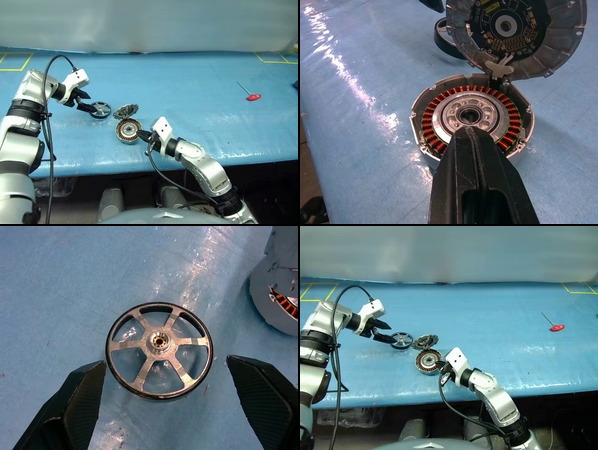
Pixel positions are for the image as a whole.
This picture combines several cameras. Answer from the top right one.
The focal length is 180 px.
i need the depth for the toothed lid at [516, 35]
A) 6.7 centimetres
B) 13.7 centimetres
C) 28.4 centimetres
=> B)
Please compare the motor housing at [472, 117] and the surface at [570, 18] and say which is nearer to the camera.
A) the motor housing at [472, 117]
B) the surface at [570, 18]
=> B)
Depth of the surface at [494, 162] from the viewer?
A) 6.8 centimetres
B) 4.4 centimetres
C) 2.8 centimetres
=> A)
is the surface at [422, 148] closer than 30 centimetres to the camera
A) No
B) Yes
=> B)
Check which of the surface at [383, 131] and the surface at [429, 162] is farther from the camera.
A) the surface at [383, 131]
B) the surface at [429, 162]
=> A)
